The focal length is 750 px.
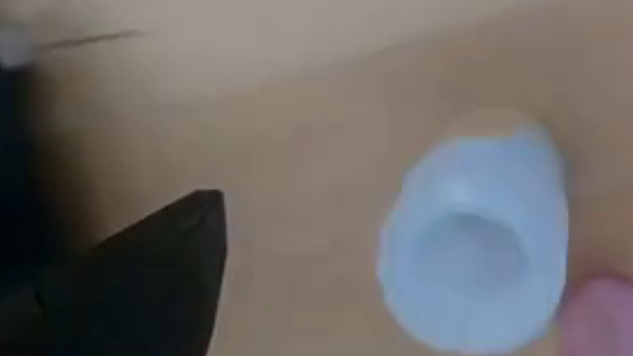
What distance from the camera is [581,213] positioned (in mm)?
178

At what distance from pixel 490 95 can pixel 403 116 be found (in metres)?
0.022

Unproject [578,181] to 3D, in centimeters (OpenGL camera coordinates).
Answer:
(6.3, -0.1, -17.6)

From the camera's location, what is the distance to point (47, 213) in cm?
20.6

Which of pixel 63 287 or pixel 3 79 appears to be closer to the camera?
pixel 63 287

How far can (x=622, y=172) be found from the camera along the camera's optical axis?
173 mm

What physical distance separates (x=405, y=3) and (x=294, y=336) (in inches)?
3.77

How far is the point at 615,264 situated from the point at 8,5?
0.176 m

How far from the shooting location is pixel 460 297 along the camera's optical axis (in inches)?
5.05

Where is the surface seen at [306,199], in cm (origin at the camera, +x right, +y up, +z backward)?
(-0.2, -0.5, -20.0)

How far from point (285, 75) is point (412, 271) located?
79 mm

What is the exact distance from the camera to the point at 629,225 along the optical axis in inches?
6.91

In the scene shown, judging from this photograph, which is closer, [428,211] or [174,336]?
[174,336]

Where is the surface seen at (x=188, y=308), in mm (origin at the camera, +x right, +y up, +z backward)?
(-16, -16, -96)

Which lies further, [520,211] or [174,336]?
[520,211]

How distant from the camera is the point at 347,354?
0.683 ft

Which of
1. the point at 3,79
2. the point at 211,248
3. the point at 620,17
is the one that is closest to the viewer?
the point at 211,248

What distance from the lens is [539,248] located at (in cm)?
12.4

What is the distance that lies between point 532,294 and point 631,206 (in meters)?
0.064

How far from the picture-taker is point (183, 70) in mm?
200

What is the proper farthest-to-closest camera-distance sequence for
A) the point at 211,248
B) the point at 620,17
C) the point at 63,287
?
the point at 620,17 > the point at 211,248 > the point at 63,287

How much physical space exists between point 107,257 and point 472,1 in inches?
4.65

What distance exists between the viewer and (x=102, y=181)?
217mm
